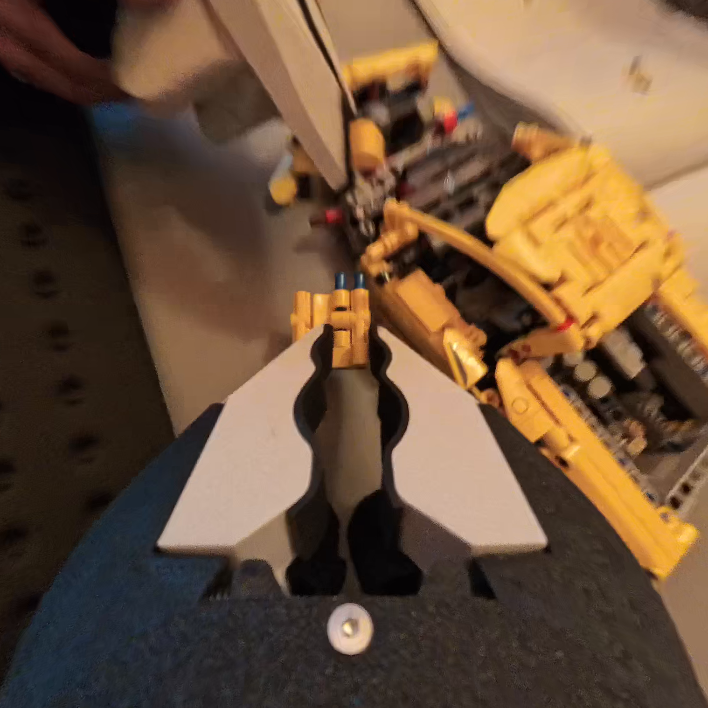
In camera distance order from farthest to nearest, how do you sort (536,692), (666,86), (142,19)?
(666,86), (142,19), (536,692)

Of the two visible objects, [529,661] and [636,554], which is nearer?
[529,661]

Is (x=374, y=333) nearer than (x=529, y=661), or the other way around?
(x=529, y=661)

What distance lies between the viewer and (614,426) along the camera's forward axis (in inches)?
6.82

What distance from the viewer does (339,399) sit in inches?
6.77

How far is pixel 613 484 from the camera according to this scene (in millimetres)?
131

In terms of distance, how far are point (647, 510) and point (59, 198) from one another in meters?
0.256

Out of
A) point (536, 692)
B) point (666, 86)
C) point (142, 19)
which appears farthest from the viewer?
point (666, 86)

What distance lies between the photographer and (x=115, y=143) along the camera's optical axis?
189 mm

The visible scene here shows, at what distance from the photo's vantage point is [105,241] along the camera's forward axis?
16.3cm

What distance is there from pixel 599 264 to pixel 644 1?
0.315 metres

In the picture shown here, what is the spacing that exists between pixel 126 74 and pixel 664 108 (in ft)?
0.898

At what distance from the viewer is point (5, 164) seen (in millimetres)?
154

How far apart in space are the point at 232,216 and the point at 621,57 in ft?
0.865

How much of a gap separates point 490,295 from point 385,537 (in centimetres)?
11.7

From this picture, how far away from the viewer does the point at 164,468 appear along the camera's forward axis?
0.076 meters

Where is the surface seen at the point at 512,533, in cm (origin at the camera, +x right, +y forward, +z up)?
(2.8, 6.4, -3.2)

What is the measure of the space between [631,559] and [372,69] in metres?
0.219

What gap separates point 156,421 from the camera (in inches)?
5.71

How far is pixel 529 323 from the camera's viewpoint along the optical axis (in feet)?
0.474

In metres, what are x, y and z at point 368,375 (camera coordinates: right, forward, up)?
(0.007, 0.178, -0.011)

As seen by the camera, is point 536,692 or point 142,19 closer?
point 536,692

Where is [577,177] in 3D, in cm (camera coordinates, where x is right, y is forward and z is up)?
(8.5, 14.4, 6.6)
